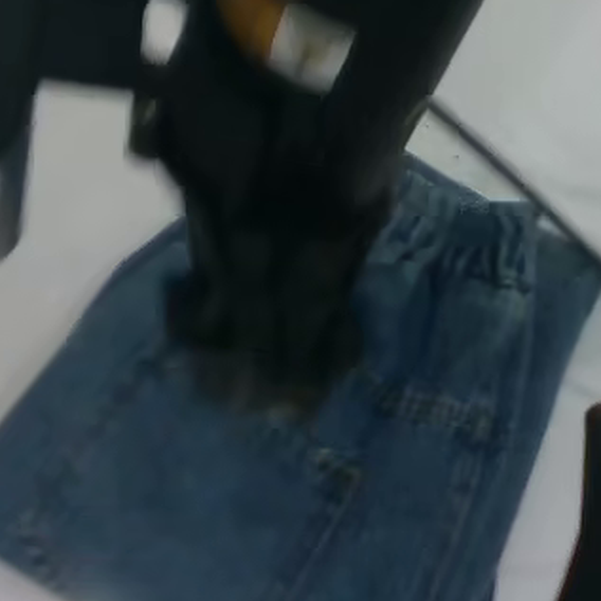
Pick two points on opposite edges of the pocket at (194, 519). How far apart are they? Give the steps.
Physical span ≈ 12.2 cm
Opposite edges: (85, 444), (299, 591)
Apparent span = √((299 - 85)² + (591 - 444)²) = 260 px
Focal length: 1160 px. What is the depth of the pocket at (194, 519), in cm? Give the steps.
Depth = focal length · physical span / apparent span = 1160 · 12.2 / 260 = 54.4 cm
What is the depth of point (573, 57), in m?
0.695
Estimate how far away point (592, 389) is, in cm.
60.9
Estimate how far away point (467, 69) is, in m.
0.688
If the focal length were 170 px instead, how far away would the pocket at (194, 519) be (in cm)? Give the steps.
Depth = focal length · physical span / apparent span = 170 · 12.2 / 260 = 8.0 cm
